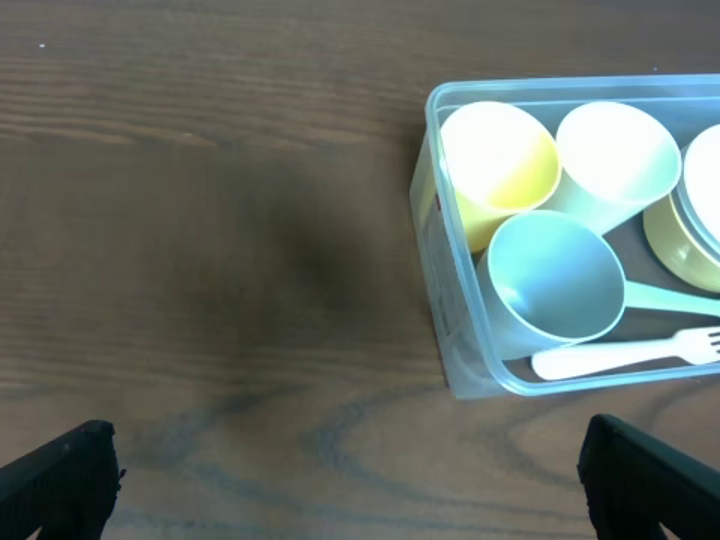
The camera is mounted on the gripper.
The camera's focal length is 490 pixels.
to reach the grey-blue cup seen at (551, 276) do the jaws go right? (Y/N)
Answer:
Y
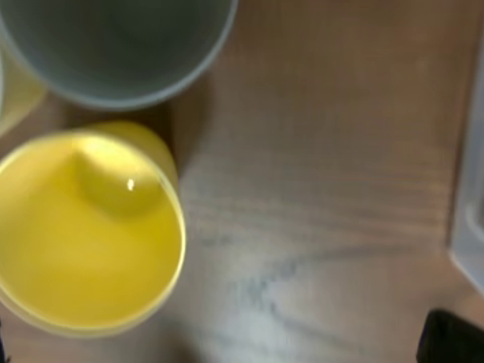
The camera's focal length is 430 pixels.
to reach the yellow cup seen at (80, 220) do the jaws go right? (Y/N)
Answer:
N
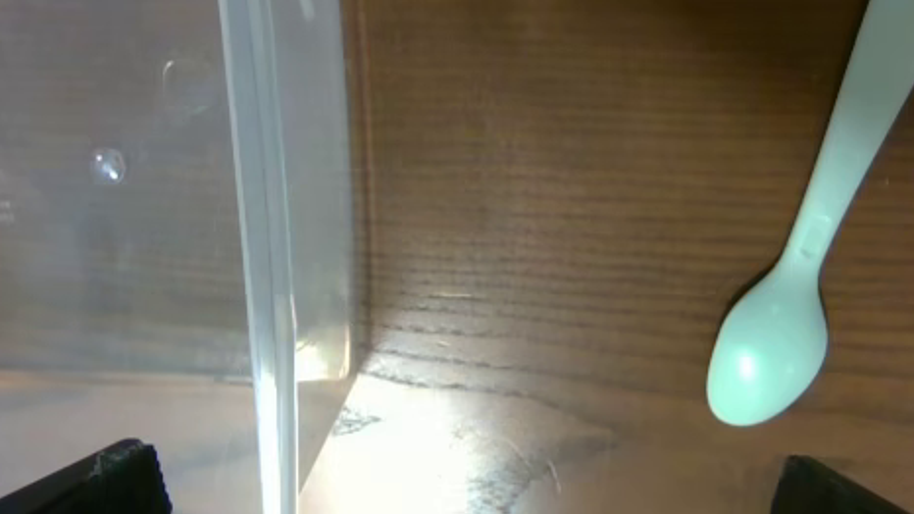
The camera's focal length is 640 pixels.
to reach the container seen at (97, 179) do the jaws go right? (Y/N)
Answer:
N
